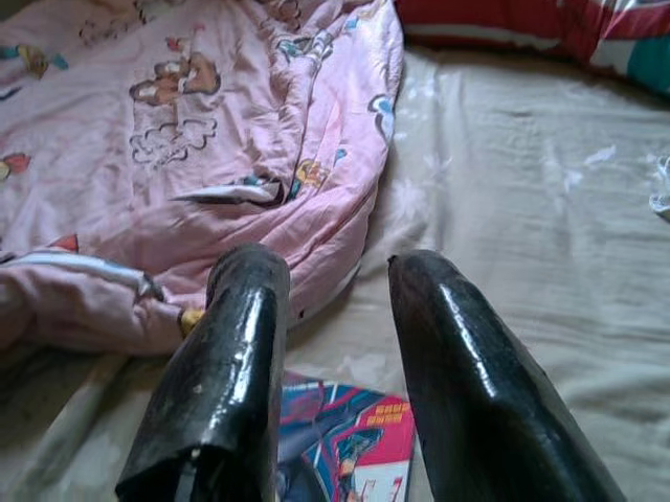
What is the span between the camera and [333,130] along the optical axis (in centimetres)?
63.6

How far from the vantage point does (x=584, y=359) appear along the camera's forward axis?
0.40m

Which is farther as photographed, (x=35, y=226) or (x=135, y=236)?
(x=35, y=226)

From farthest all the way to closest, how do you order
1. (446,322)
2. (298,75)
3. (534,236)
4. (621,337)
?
(298,75), (534,236), (621,337), (446,322)

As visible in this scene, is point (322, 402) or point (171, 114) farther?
point (171, 114)

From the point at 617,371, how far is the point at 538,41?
2.252ft

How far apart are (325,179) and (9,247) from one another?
1.262 ft

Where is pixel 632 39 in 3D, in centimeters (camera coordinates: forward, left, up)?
(68.6, -50.3, 34.5)

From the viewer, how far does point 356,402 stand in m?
0.37

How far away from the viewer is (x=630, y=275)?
0.47 m

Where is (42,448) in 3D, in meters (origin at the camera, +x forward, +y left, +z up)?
(0.338, 0.234, -0.164)

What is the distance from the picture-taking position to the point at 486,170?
611 mm

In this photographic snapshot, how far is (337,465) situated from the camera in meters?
0.33

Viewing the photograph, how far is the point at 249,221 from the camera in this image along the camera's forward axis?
1.566 ft

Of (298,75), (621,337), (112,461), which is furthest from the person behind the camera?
(298,75)

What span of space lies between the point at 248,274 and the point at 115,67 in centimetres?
94.8

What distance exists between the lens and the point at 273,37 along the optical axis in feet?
3.00

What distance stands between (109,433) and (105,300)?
11.4 cm

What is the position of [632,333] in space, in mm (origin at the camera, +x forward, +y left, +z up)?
(417, -306, -88)

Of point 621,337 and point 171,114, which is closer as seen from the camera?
point 621,337

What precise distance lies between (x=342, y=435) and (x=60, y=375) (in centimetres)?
26.2

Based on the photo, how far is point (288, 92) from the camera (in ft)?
2.36

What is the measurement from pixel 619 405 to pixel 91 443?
45.9cm
